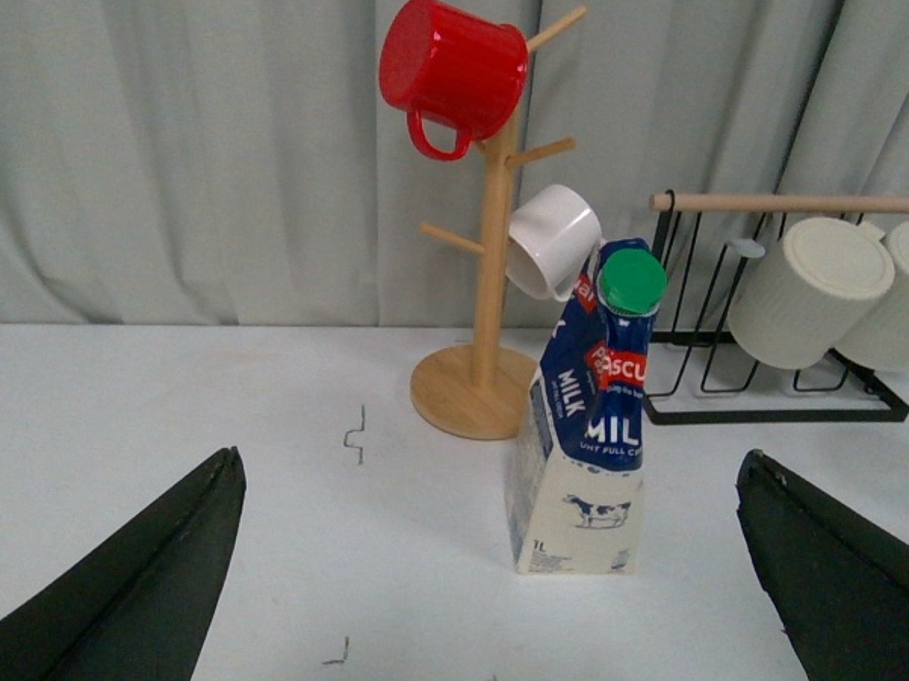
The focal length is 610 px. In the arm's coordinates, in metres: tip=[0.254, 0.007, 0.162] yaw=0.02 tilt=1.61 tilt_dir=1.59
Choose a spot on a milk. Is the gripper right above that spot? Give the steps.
Milk: pixel (590, 432)
Going straight down, the gripper lands: below the image
Gap right in the image ≈ 0.078 m
Gap up in the image ≈ 0.163 m
Image right, in the arm's axes = (cos(yaw), sin(yaw)) = (cos(0.02), sin(0.02)) = (1.000, 0.020)
Image up, in the arm's axes = (-sin(yaw), cos(yaw)) = (-0.020, 1.000)
Move = gap right × image right + gap up × image up = 0.078 × (1.000, 0.020) + 0.163 × (-0.020, 1.000) = (0.075, 0.165) m
Target = tip + move = (0.254, 0.007) + (0.075, 0.165) = (0.329, 0.172) m
Distance to move = √(0.075² + 0.165²) = 0.181 m
Lined up (within 0.02 m)? 0.181 ≥ 0.02, so no
